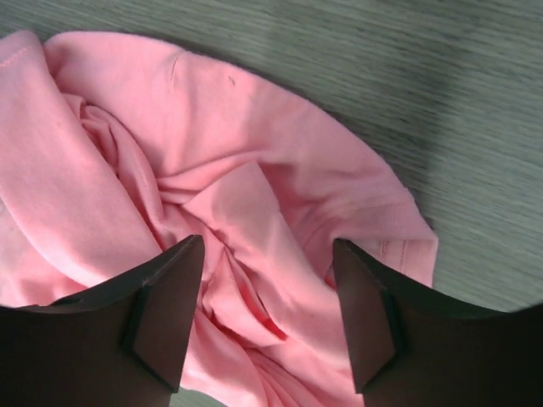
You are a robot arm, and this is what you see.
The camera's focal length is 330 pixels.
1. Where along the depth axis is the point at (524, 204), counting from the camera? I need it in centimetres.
12.1 cm.
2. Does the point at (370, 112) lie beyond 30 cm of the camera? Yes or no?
No.
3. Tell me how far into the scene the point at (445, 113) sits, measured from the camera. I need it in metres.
0.119 m.
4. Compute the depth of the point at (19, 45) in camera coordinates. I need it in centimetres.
15.4 cm.
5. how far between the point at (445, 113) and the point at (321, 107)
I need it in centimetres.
4.6 cm.
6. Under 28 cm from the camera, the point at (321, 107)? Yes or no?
Yes.
